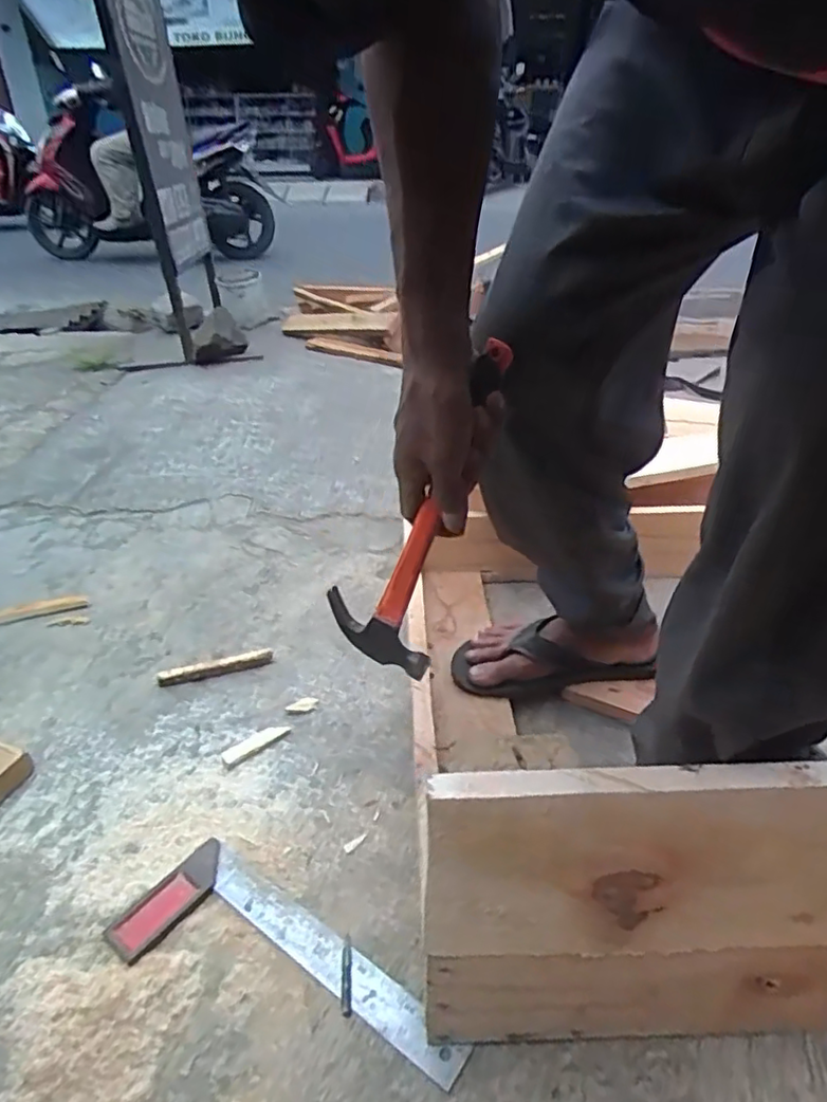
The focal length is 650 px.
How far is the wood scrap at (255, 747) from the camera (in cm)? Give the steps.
Opposite edges: (223, 764), (286, 725)
Physical span ~ 8.6 cm
Span in the image = sqrt((286 - 223)**2 + (764 - 725)**2) = 74 px
Distance = focal length * physical span / span in the image = 650 * 8.6 / 74 = 75.5 cm
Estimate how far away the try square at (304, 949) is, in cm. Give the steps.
Opposite edges: (124, 912), (472, 1051)
Physical span ~ 30.6 cm
Span in the image = sqrt((472 - 124)**2 + (1051 - 912)**2) = 375 px
Distance = focal length * physical span / span in the image = 650 * 30.6 / 375 = 53.0 cm
